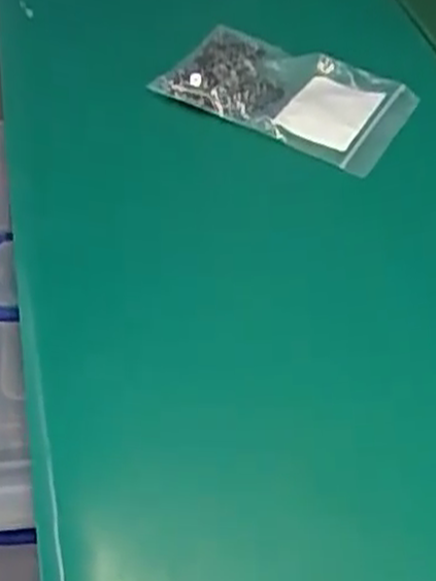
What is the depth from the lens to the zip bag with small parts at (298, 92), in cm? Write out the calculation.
Opposite edges: (191, 51), (395, 137)
True size across the line of sight ≈ 14.4 cm
Size in pixels = √((395 - 191)² + (137 - 51)²) = 221 px
Focal length ≈ 790 px
Distance from the camera = focal length · true size / size in pixels = 790 · 14.4 / 221 = 51.5 cm
